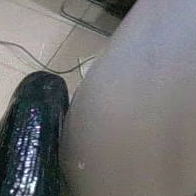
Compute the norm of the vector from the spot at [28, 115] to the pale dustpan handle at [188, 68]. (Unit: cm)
2.6 cm

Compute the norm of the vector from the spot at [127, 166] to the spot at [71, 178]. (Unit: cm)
1.1 cm

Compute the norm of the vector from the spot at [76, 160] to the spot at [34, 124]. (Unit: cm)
1.0 cm

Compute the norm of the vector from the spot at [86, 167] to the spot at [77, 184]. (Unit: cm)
0.4 cm

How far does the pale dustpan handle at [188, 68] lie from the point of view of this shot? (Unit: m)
0.057 m

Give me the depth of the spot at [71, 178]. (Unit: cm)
6.9 cm

